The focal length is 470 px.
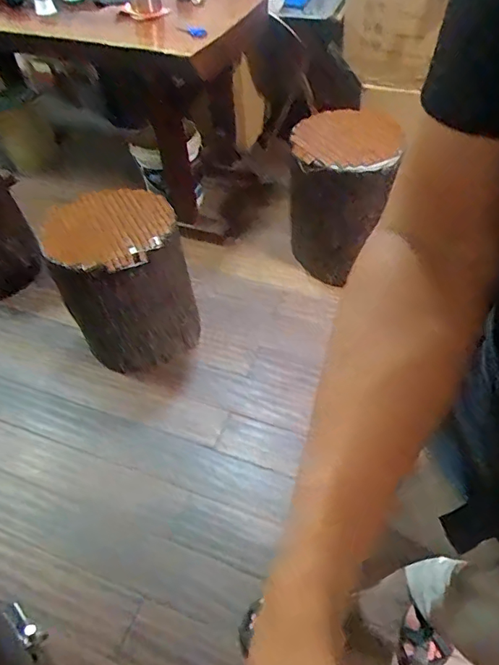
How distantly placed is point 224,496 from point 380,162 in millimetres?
1058

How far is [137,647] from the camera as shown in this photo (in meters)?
1.065

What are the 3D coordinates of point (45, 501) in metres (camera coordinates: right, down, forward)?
(-0.550, 0.456, 1.278)

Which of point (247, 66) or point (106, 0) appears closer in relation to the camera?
point (106, 0)

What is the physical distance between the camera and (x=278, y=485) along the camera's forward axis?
130.6cm

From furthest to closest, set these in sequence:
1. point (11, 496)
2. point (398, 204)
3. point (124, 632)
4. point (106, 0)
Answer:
point (106, 0), point (11, 496), point (124, 632), point (398, 204)

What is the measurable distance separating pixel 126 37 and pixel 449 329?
1585 mm

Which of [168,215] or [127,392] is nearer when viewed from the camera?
[168,215]

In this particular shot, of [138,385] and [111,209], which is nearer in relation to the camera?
[111,209]

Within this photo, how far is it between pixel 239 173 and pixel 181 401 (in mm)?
1301

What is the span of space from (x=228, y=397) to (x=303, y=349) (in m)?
0.316

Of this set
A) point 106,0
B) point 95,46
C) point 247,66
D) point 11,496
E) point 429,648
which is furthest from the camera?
point 247,66

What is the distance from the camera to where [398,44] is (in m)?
1.698

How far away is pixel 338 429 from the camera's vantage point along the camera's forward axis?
253 millimetres

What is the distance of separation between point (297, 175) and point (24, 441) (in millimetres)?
1167

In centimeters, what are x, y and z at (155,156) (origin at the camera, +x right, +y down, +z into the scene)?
(-38.9, -73.1, 196.3)

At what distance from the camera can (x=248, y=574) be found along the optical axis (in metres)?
1.145

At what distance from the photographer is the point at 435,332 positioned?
26.7 cm

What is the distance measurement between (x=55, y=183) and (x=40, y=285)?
1023mm

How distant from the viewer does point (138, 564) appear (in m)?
1.151

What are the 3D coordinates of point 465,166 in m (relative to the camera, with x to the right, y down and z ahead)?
(0.115, -0.089, 0.253)

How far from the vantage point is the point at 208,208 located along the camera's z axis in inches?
86.94

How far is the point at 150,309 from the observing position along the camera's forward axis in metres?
1.458
